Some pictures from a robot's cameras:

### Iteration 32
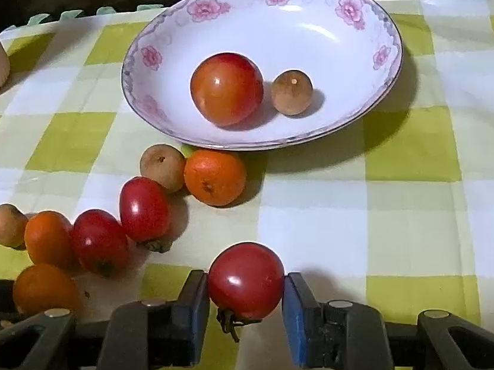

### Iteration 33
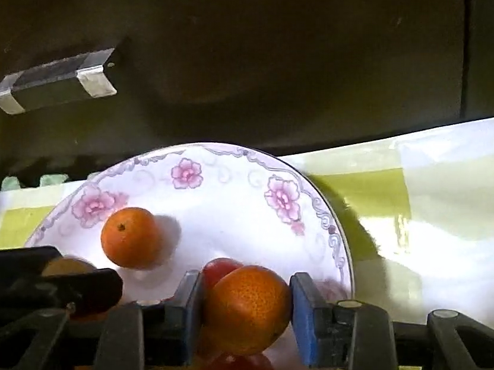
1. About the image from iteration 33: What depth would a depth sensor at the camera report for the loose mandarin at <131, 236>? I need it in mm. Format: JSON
{"result_mm": 224}
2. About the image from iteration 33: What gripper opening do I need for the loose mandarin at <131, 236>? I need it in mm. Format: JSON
{"result_mm": 35}
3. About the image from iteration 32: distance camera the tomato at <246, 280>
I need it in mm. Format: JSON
{"result_mm": 139}
